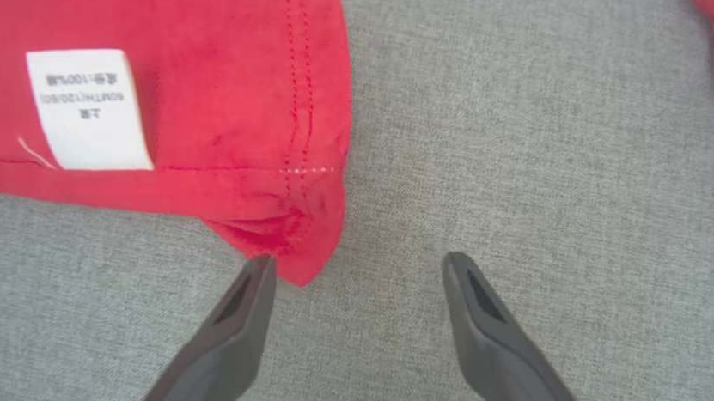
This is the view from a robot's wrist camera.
A string stretched from the spot at (x=688, y=134) to the spot at (x=631, y=331) would measure eight centimetres.
Between the spot at (x=688, y=134) and the spot at (x=204, y=152), the one that comes first in depth is the spot at (x=204, y=152).
The spot at (x=631, y=331) sits thirteen centimetres from the camera.
The range from the camera to the spot at (x=662, y=204) is fourteen centimetres.
The distance between the camera and the spot at (x=670, y=345) comes out to thirteen centimetres.
A straight line from the spot at (x=670, y=345) to the spot at (x=54, y=29) would be twenty-two centimetres long.
distance from the spot at (x=662, y=204) to the spot at (x=204, y=152) is roughly fifteen centimetres
